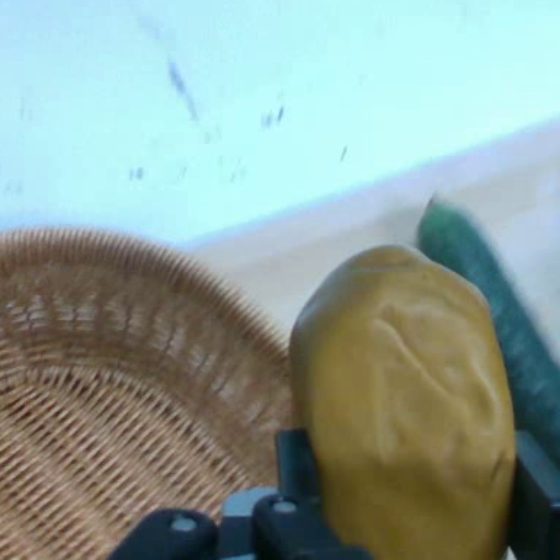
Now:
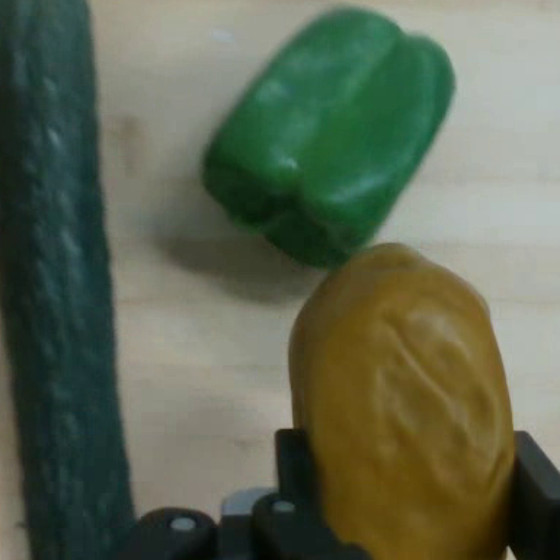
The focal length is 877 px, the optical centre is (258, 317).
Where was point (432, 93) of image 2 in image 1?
out of view
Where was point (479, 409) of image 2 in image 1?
moved
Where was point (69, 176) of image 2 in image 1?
[543, 359]
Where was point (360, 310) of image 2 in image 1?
moved
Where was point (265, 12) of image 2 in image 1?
out of view
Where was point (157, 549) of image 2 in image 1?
on the gripper
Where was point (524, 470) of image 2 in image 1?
on the gripper
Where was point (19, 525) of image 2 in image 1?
out of view
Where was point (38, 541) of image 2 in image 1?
out of view
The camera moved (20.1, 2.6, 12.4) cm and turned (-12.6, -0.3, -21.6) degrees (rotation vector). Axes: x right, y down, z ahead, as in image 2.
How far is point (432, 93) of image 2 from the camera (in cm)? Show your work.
In image 1: out of view, so can't triangulate
Estimated depth ≈ 28.6 cm
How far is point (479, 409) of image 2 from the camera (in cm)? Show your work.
In image 1: it moved, so can't triangulate
Estimated depth ≈ 16.7 cm
